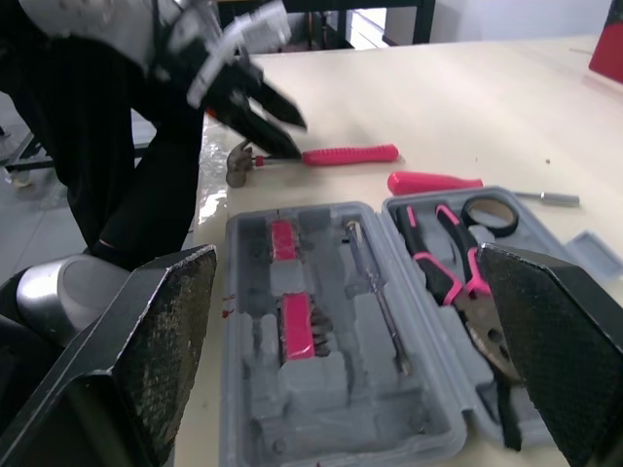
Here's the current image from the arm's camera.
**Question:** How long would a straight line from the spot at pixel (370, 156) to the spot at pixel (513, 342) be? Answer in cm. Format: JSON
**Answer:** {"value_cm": 33.1}

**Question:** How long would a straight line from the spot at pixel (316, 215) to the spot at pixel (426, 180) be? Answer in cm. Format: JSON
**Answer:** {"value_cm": 10.8}

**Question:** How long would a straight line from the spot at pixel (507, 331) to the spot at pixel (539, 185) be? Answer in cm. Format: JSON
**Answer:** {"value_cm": 32.9}

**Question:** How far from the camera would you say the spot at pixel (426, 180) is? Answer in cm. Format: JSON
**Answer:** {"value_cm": 34.3}

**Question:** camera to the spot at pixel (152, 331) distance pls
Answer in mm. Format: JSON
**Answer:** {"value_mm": 63}

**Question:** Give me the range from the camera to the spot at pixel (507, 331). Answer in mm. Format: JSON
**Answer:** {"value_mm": 88}

